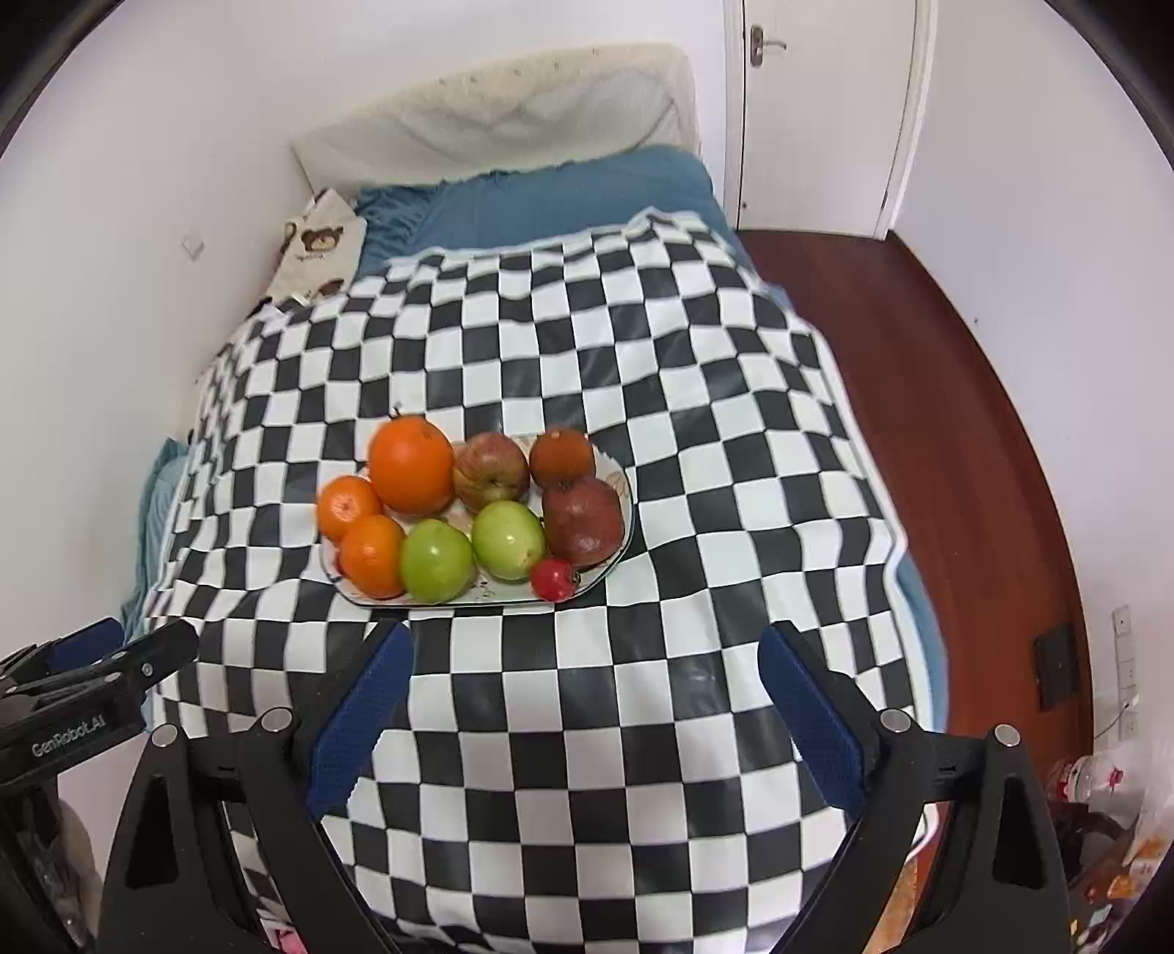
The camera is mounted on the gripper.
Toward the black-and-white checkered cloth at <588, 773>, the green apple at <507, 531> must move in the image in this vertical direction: down.
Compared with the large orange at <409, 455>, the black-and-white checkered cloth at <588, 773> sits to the right in the photo.
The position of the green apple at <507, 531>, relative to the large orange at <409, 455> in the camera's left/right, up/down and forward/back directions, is 9 cm to the right, 6 cm down and 3 cm back.
